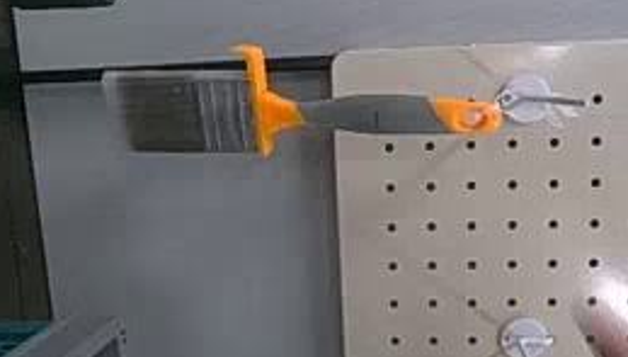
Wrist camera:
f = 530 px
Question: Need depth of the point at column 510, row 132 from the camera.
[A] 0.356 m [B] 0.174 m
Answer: [A] 0.356 m

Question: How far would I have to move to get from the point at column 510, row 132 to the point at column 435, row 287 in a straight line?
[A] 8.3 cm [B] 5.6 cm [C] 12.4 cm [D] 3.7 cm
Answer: [C] 12.4 cm

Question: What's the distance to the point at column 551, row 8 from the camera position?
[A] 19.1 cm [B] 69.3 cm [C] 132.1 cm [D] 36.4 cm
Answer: [D] 36.4 cm

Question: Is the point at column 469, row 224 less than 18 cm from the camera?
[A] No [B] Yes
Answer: [A] No

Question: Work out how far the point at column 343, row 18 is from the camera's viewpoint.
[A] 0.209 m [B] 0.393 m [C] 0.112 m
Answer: [B] 0.393 m

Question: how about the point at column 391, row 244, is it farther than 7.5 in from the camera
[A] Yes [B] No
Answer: [A] Yes

